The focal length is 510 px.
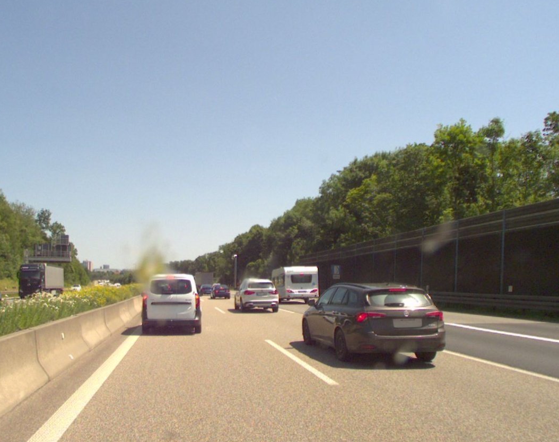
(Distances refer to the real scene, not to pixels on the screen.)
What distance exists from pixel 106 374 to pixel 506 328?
13.8m

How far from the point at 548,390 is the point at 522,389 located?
296 millimetres

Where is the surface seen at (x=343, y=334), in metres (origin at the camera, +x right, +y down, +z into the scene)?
(1.11, 2.16, 10.07)

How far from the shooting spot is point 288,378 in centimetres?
809

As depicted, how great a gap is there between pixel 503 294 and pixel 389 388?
19.5 m

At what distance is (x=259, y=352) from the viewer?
10.9m

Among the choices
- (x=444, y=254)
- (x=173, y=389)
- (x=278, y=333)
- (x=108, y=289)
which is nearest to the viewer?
(x=173, y=389)

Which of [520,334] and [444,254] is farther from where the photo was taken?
[444,254]

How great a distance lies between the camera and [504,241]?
89.6 ft

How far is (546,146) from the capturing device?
1515 inches

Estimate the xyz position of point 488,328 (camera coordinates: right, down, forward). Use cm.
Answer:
(630, 342, 1760)

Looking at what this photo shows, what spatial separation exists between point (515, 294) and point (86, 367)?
2246 cm

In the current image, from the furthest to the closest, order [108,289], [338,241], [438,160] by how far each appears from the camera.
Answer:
[338,241]
[438,160]
[108,289]

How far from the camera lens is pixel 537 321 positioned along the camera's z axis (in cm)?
2065

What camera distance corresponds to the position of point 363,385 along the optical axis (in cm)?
756

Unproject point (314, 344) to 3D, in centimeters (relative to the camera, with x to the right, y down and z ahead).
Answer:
(72, 284, 1211)

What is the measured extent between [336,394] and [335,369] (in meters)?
2.12

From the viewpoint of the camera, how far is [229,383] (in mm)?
7422

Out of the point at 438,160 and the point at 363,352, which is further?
the point at 438,160

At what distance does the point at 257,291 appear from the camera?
25035mm

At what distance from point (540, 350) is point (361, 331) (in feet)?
16.5

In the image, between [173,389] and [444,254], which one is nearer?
[173,389]

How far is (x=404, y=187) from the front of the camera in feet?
163
